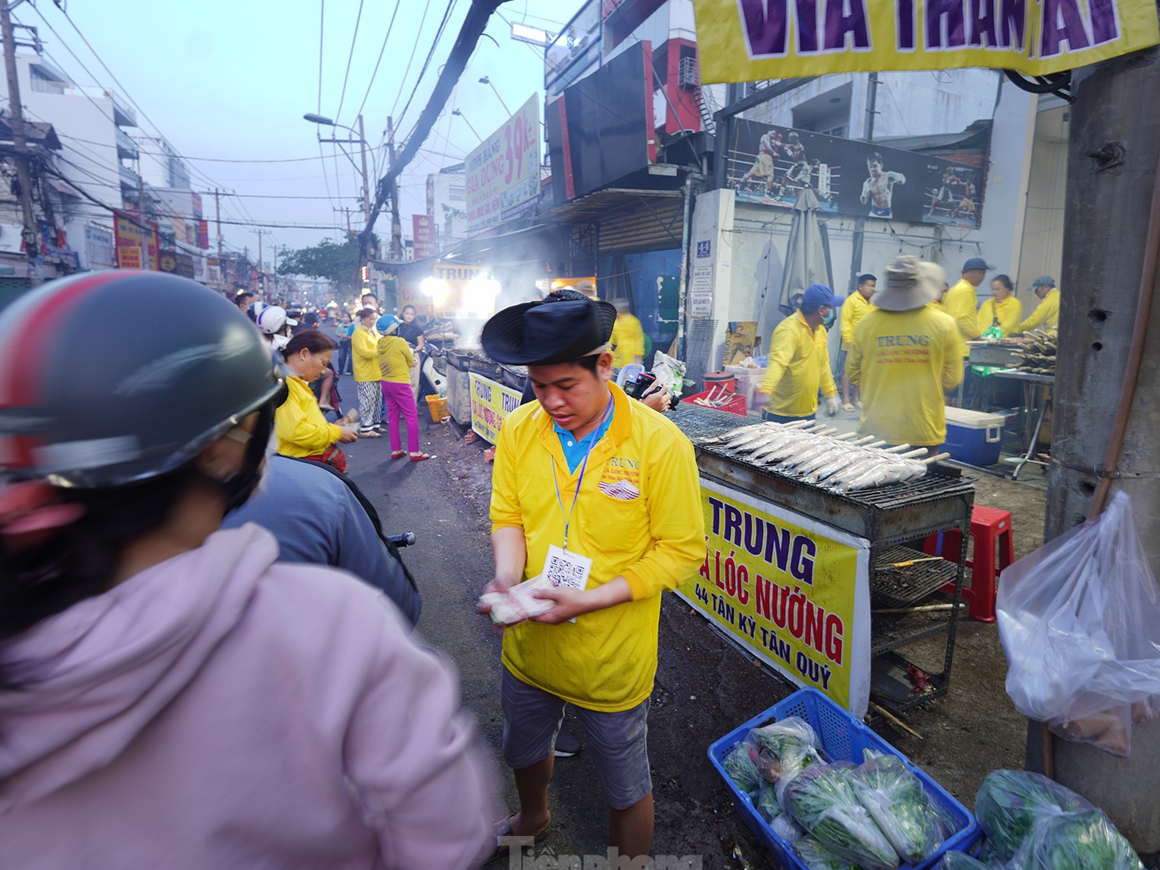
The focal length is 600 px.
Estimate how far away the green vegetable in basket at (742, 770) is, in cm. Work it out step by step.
Endpoints: (736, 742), (750, 793)
Actual span ~ 23.3 cm
Span in the image = sqrt((750 - 736)**2 + (793 - 742)**2) = 53 px
Depth = focal length * actual span / span in the image = 600 * 23.3 / 53 = 263.8 cm
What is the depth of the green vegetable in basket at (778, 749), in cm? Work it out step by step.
Endpoints: (754, 760), (818, 738)
Actual span ~ 29.6 cm
Span in the image = sqrt((818 - 754)**2 + (760 - 738)**2) = 68 px
Depth = focal length * actual span / span in the image = 600 * 29.6 / 68 = 261.2 cm
